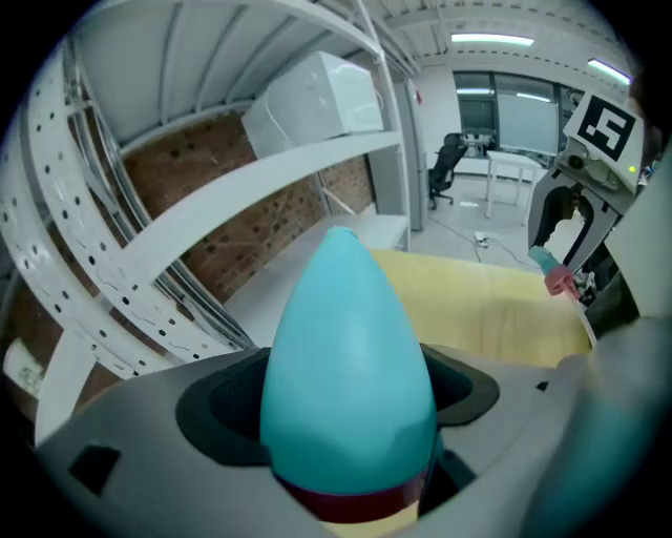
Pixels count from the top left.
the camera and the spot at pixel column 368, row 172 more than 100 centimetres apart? Yep.
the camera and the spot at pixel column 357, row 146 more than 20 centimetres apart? Yep.
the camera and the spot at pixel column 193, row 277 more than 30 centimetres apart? Yep.
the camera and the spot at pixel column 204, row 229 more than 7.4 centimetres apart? Yep.
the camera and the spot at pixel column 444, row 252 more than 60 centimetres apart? Yep.
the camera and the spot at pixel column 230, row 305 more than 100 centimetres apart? Nope.
